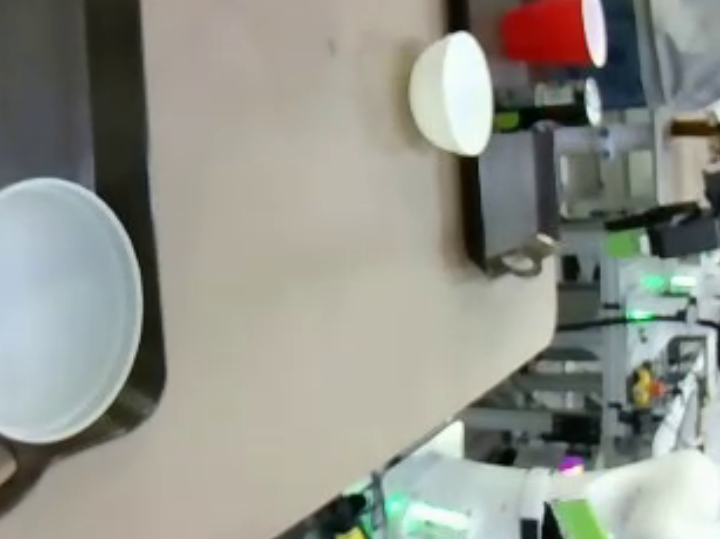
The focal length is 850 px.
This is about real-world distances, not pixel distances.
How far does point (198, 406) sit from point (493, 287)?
0.567 metres

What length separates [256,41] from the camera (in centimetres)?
58.8

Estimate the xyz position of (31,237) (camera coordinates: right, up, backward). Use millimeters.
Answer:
(-152, 14, -374)

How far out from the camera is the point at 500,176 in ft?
3.156

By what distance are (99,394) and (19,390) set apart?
0.040 meters

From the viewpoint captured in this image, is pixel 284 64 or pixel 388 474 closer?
pixel 284 64

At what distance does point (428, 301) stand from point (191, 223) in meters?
0.383

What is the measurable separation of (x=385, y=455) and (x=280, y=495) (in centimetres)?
17.1

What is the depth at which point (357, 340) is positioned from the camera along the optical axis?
730mm

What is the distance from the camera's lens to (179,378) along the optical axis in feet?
1.724

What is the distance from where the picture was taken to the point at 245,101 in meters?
0.578

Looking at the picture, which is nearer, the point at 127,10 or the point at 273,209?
the point at 127,10

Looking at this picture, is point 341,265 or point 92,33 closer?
point 92,33

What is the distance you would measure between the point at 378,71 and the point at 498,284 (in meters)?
0.387

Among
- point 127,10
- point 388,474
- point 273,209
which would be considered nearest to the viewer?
point 127,10

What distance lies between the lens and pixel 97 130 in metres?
0.449

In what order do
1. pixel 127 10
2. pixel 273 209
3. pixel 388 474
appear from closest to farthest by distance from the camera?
1. pixel 127 10
2. pixel 273 209
3. pixel 388 474

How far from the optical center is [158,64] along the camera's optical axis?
0.497 m

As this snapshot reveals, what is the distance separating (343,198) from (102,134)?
0.286 metres

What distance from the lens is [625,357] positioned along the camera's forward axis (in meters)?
2.762

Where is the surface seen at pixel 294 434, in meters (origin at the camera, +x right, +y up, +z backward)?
(-0.049, -0.127, -0.645)

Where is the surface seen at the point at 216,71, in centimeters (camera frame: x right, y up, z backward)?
(-9.4, 13.2, -54.9)

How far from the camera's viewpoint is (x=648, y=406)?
2.793 meters
